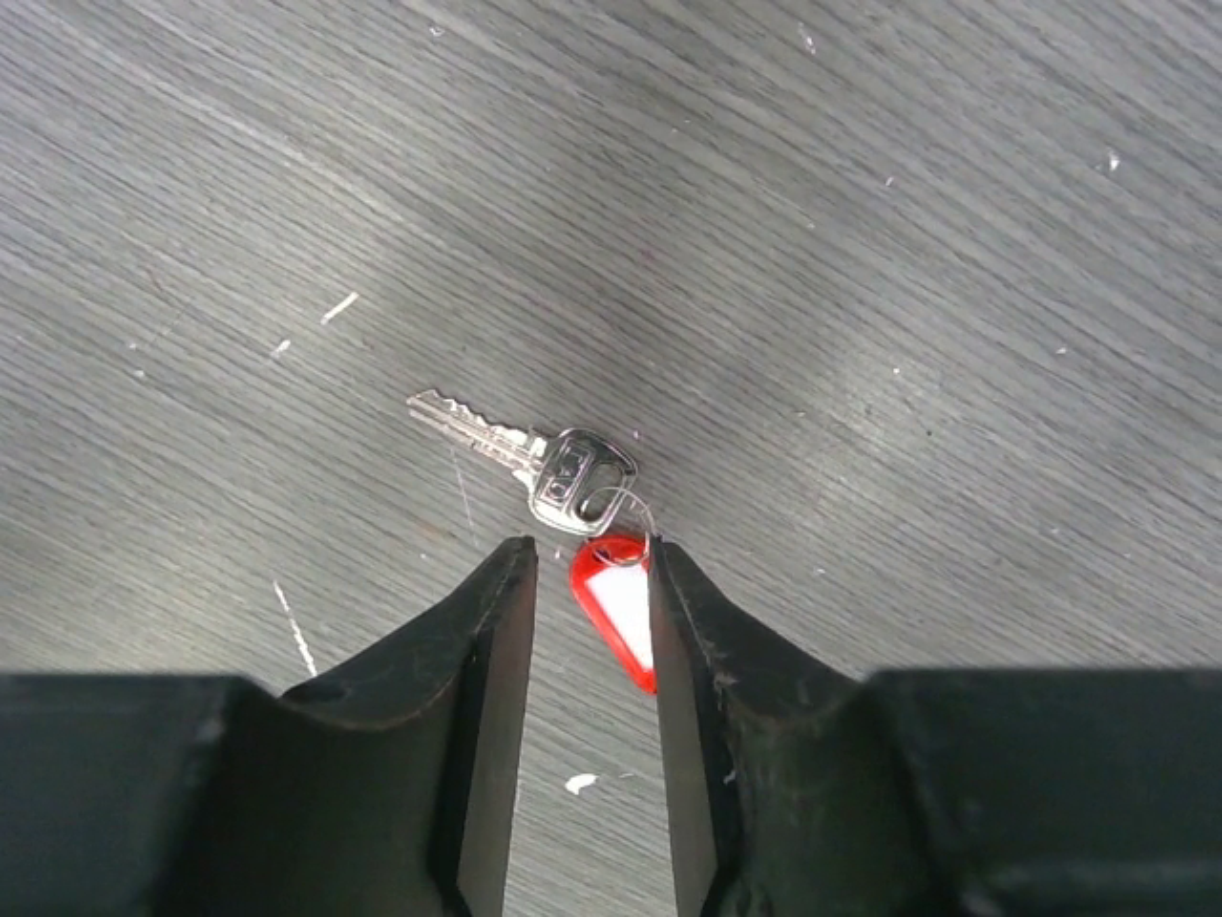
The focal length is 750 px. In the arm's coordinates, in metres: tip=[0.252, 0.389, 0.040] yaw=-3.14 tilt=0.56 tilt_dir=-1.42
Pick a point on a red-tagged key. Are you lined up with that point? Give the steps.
Red-tagged key: at (575, 476)
Where the gripper would land: (600, 514)
Offset right in the image: about -0.005 m
Offset up in the image: about 0.009 m
Image right, in the arm's axes = (cos(yaw), sin(yaw)) = (cos(-3.14), sin(-3.14)) = (-1.000, -0.002)
Image up, in the arm's axes = (-sin(yaw), cos(yaw)) = (0.002, -1.000)
Move = offset right * image right + offset up * image up = -0.005 * (-1.000, -0.002) + 0.009 * (0.002, -1.000) = (0.005, -0.009) m
Target = tip + move = (0.252, 0.389) + (0.005, -0.009) = (0.257, 0.380) m
Distance to move = sqrt(0.005^2 + (-0.009)^2) = 0.010 m
Lined up (within 0.02 m)? 0.010 < 0.02, so yes
